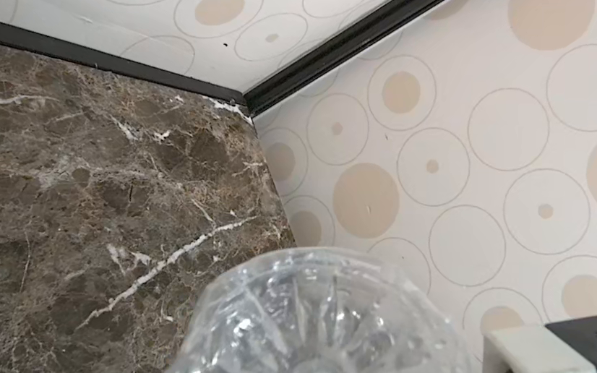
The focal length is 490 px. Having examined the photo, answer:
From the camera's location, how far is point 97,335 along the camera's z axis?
38.7cm

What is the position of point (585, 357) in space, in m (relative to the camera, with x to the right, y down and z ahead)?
(0.080, 0.044, 0.129)

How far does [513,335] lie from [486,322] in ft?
1.76

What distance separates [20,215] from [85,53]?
0.21 meters

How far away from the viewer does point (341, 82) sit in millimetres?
727

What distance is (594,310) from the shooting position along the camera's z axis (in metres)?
0.57

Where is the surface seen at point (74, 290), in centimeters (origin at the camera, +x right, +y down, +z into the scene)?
(-16.4, 7.1, 38.6)

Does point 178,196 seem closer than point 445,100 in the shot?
Yes

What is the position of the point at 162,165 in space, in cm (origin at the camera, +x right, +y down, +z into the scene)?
(-13.8, -2.1, 52.2)

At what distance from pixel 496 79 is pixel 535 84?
50 mm

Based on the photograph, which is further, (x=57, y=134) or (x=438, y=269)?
(x=438, y=269)

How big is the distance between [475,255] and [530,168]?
0.432 ft

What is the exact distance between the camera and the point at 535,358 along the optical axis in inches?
5.28

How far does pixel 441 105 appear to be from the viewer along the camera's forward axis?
65.7 centimetres

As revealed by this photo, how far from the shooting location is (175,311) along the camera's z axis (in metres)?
0.46

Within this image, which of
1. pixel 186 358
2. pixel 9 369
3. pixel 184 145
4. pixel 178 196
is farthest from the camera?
pixel 184 145

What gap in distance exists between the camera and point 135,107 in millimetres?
522

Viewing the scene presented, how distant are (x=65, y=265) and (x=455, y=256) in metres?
0.47

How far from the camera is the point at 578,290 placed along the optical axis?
580 mm

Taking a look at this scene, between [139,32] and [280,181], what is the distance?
0.32m

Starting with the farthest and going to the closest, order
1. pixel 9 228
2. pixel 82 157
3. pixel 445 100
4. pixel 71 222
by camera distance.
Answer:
pixel 445 100 > pixel 82 157 > pixel 71 222 > pixel 9 228

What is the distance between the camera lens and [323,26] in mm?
671
